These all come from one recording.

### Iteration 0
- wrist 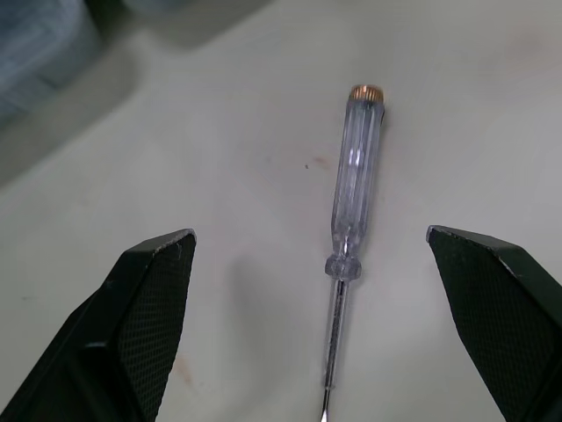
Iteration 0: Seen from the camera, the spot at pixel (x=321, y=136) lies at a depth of 5.1 inches.

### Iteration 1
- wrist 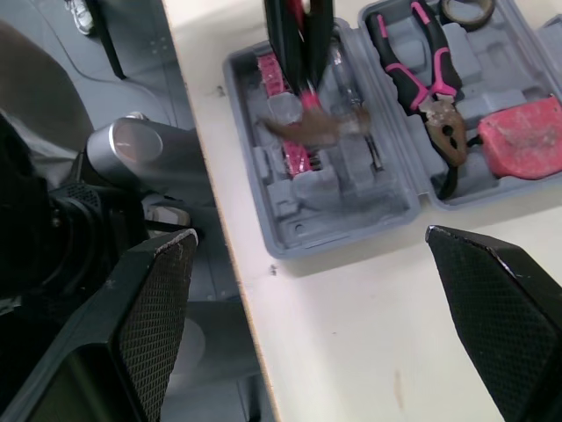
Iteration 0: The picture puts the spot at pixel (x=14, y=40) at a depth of 4.4 inches.
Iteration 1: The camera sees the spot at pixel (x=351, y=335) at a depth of 10.1 inches.
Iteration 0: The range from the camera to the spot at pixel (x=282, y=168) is 5.1 inches.
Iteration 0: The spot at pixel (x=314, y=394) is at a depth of 4.8 inches.
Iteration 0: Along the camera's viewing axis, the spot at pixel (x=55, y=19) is 4.4 inches out.
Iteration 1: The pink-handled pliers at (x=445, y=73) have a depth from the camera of 10.8 inches.
